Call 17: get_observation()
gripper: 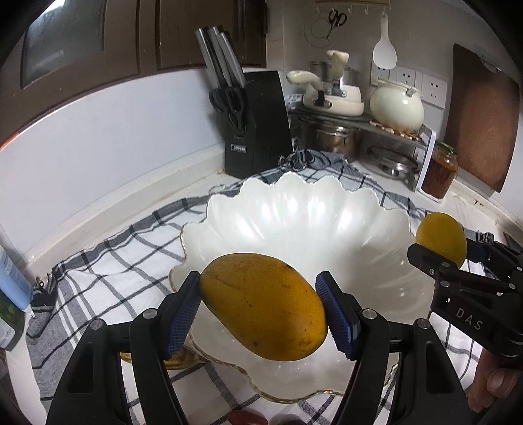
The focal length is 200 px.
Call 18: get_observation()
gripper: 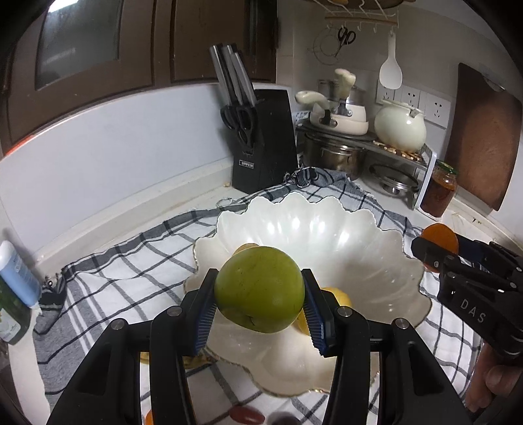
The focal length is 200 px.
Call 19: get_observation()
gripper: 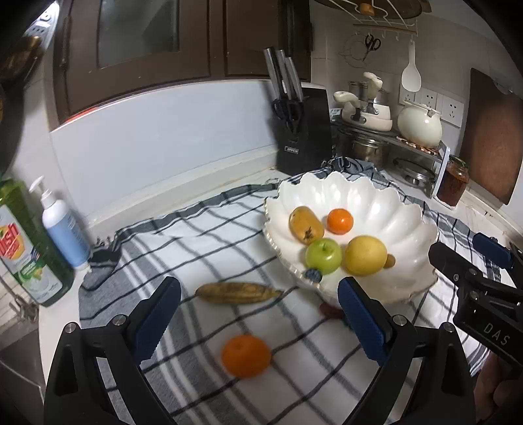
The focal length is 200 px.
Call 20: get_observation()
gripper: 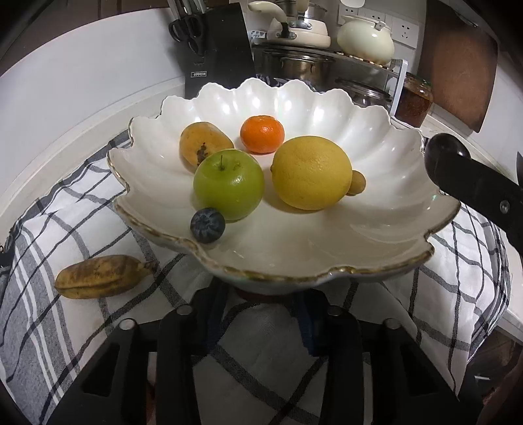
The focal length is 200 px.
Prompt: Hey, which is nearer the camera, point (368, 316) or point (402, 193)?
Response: Point (368, 316).

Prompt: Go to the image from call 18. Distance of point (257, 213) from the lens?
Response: 30.0 cm.

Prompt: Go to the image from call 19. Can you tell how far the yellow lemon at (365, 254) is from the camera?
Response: 22.6 cm.

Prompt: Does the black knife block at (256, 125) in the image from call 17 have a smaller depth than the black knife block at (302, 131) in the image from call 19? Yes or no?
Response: Yes.

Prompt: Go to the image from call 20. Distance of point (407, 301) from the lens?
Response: 11.2 cm.

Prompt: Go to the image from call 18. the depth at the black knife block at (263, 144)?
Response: 37.9 cm.

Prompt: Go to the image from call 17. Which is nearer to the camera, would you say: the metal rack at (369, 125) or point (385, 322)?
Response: Point (385, 322).

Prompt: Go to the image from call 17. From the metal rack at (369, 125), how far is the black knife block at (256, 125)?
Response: 28.4 cm.

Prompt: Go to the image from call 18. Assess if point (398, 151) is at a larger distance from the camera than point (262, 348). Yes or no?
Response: Yes.

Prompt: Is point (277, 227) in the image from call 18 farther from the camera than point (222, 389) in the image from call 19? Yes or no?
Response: Yes.

